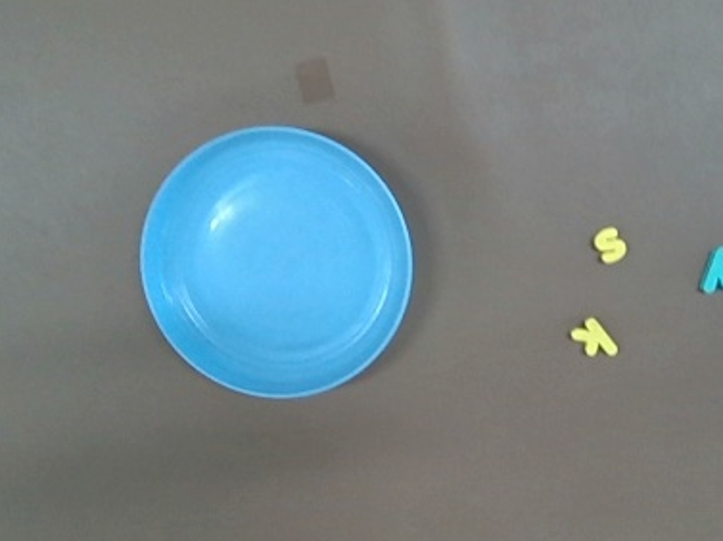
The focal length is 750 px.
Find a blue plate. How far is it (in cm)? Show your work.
Position in the image: (275, 240)
Opposite edges: (140, 262), (411, 262)
Span in the image = 411 - 140 = 271 px
Physical span ≈ 19.7 cm
Depth = focal length × physical span / span in the image = 750 × 19.7 / 271 = 54.5 cm
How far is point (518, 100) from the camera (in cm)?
54.3
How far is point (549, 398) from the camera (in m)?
0.57
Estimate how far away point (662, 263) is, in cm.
55.9
